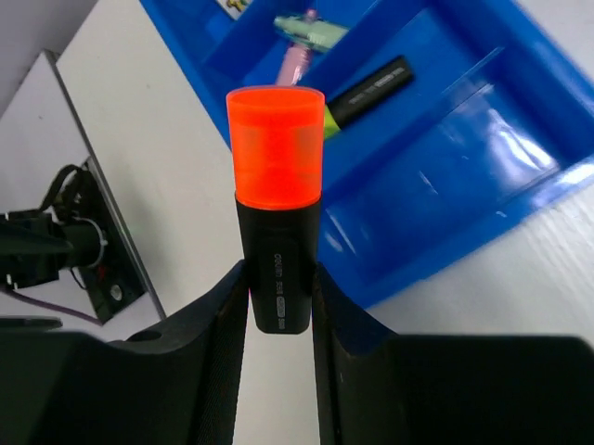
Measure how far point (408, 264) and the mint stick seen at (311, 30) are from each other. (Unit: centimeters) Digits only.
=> 21.8
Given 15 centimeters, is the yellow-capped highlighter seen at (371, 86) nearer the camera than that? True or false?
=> False
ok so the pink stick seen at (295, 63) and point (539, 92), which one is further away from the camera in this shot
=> pink stick seen at (295, 63)
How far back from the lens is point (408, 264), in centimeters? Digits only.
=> 23.3
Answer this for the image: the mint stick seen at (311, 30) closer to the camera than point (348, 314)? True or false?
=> False
